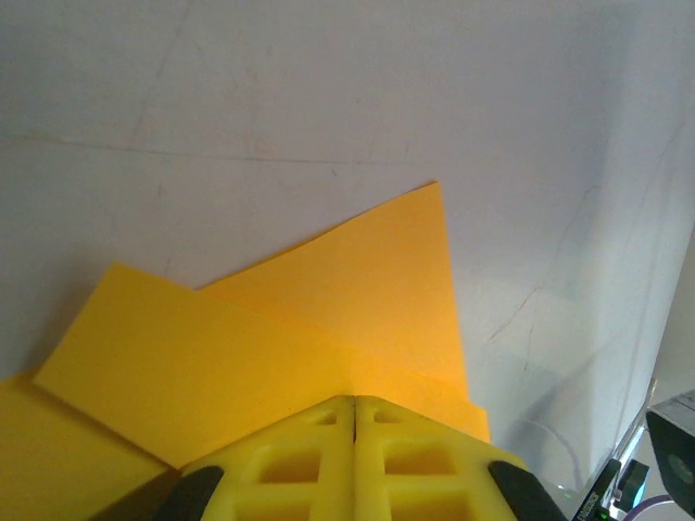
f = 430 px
Distance and direction, both horizontal and vertical, from the gripper's aim to the paper at (327,315) (meters)? Format: JSON Count right and down as positive.

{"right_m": -0.006, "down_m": -0.026}

